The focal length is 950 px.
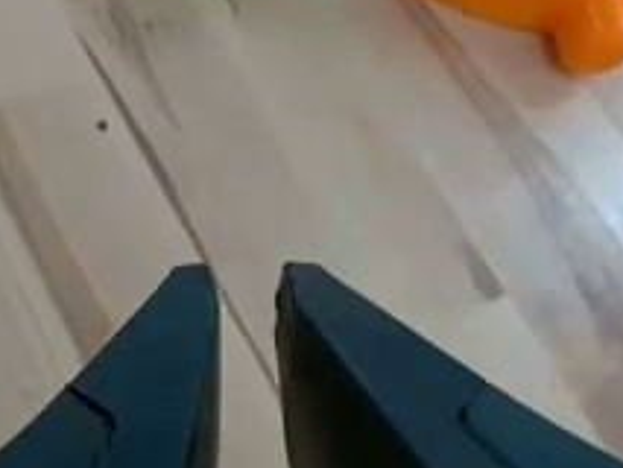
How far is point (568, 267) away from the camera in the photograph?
0.322 metres

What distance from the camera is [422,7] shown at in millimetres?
344

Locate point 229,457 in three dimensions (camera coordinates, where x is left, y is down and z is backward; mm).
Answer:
(21, 56, -243)

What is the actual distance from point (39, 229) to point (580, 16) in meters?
0.207

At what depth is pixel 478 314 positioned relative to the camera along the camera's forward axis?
0.976 ft

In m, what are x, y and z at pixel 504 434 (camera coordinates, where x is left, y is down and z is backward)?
(-0.013, 0.014, -0.071)

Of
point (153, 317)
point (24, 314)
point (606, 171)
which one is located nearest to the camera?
point (153, 317)

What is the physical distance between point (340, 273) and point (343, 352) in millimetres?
197

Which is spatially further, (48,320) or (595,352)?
(595,352)

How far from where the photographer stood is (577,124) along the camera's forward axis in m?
0.353

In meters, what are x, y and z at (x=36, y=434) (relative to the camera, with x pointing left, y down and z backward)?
(0.020, 0.014, -0.067)

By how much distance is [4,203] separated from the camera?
9.55 inches

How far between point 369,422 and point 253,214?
20.2 centimetres

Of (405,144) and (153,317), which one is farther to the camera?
(405,144)

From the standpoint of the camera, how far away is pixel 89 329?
24.0 centimetres

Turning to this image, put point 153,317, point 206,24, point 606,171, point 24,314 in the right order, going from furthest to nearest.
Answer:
point 606,171, point 206,24, point 24,314, point 153,317

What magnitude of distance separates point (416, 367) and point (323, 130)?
22.3 centimetres

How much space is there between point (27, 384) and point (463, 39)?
201mm

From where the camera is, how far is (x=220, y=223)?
270 mm

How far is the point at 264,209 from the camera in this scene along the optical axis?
0.913ft

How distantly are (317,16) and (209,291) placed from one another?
23.7cm

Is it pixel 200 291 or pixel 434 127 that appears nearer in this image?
pixel 200 291

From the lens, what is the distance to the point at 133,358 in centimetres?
8.0
